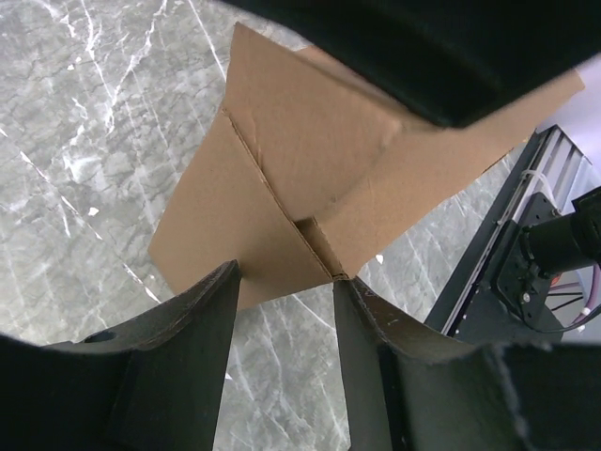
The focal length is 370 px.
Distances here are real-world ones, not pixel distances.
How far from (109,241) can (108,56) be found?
16.0 cm

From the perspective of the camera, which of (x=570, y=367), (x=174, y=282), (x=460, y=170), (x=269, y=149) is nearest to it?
(x=570, y=367)

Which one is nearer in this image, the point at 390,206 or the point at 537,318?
the point at 390,206

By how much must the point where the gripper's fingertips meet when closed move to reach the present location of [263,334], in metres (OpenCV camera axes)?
(-0.021, 0.063, 0.129)

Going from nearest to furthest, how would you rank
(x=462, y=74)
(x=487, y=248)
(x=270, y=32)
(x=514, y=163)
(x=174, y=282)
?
(x=462, y=74)
(x=174, y=282)
(x=270, y=32)
(x=487, y=248)
(x=514, y=163)

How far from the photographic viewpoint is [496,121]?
17.0cm

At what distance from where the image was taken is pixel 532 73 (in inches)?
2.37

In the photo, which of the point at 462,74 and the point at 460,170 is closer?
the point at 462,74

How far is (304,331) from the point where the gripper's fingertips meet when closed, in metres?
0.159

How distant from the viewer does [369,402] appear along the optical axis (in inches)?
2.89

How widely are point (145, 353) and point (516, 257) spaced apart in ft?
1.511

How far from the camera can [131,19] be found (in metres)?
0.324

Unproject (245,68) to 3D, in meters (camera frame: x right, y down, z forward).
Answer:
(-0.016, -0.046, 0.107)

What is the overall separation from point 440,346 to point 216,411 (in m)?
0.078

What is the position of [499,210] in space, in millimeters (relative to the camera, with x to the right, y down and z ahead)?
(255, -22, 467)

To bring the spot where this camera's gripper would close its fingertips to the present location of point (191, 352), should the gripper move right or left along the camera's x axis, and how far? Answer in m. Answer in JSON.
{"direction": "left", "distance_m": 0.020}

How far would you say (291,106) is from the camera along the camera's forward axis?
10.1cm

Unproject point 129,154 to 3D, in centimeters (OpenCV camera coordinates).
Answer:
(-13.0, -5.6, 28.0)

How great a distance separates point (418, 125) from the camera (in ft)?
0.270

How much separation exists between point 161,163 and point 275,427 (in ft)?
0.704

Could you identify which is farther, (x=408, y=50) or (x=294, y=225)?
(x=294, y=225)

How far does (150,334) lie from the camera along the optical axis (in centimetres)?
7.7

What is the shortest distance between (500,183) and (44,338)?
51.8 centimetres

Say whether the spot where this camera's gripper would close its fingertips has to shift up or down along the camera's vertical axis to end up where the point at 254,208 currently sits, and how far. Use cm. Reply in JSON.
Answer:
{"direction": "up", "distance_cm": 2.5}

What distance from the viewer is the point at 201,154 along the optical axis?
154 mm

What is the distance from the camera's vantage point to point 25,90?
0.264 m

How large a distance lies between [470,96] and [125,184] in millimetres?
258
